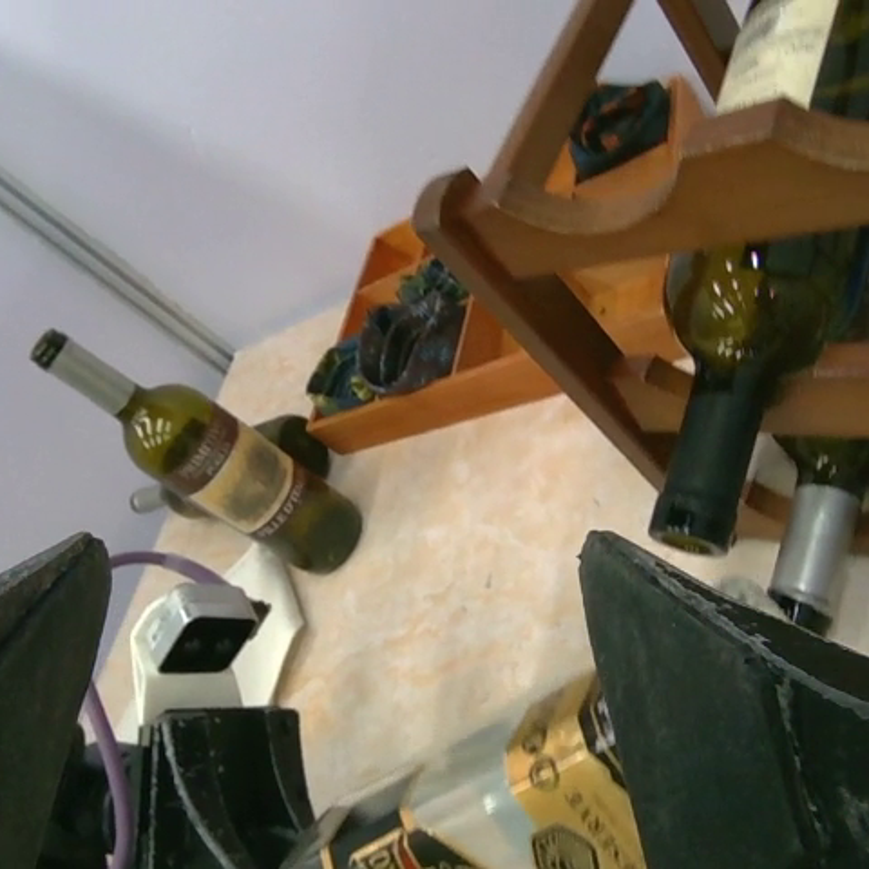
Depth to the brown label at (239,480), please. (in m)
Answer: The depth is 0.587 meters.
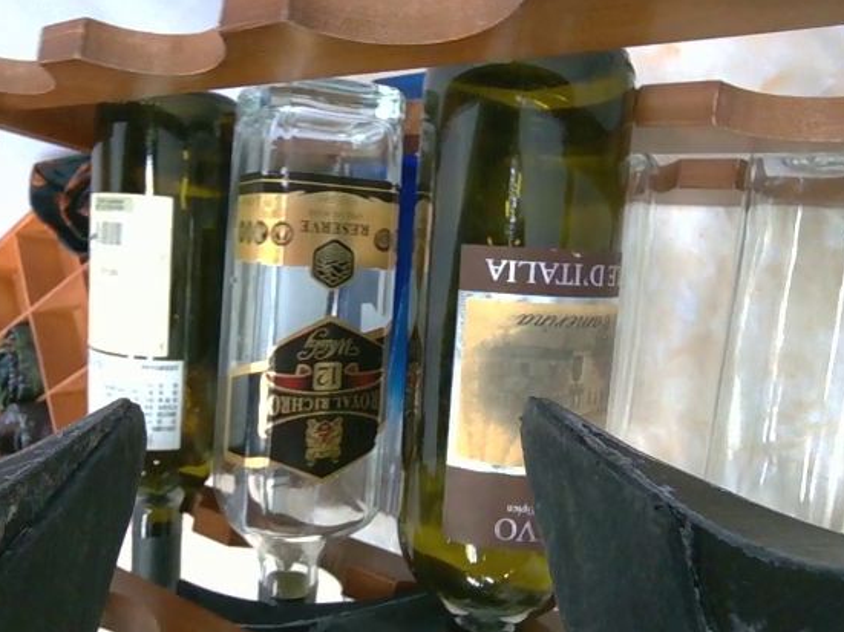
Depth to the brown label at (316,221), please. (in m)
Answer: The depth is 0.262 meters.
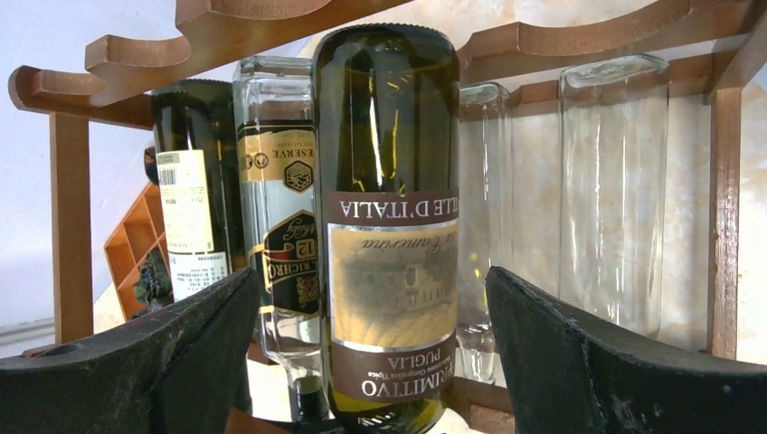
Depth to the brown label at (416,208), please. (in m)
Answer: The depth is 0.173 meters.
